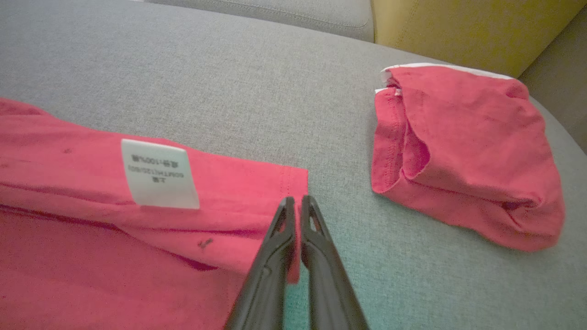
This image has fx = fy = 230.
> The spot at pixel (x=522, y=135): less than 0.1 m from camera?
no
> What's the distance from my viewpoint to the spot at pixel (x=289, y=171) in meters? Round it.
0.15 m
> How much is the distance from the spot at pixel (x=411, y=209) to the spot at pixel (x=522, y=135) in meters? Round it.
0.13 m
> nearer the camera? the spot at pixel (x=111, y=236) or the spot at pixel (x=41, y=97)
the spot at pixel (x=111, y=236)
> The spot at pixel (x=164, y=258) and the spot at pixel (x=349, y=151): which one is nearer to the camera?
the spot at pixel (x=164, y=258)
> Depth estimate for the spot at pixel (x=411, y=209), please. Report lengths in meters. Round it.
0.17 m
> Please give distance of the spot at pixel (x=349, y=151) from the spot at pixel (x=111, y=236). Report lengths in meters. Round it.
0.17 m
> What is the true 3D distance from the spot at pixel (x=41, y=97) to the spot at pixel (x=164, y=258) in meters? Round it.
0.21 m
